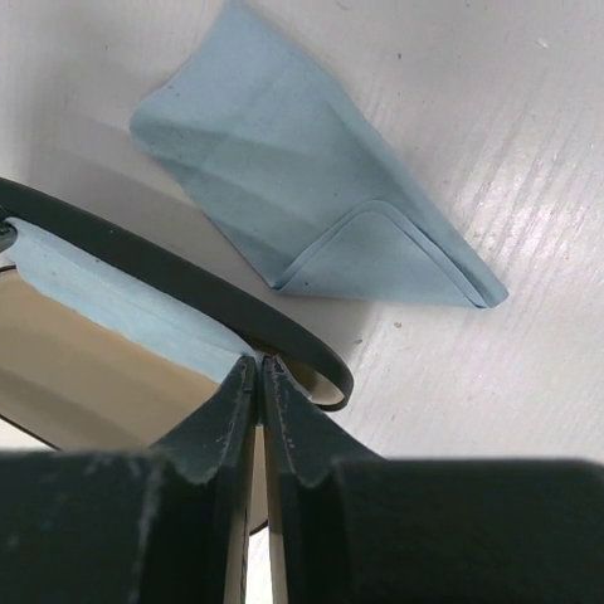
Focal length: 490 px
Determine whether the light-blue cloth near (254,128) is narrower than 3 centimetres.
Nope
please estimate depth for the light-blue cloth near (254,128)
6.9 inches
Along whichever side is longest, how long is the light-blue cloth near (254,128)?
4.7 inches
